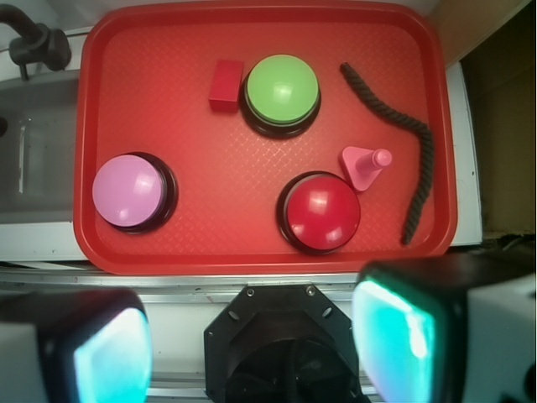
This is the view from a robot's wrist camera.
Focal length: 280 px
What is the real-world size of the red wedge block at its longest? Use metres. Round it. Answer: around 0.06 m
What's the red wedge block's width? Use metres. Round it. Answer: around 0.03 m
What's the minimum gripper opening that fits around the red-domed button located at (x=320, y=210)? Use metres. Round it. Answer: around 0.08 m
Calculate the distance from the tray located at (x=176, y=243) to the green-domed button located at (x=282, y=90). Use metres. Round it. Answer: around 0.19 m
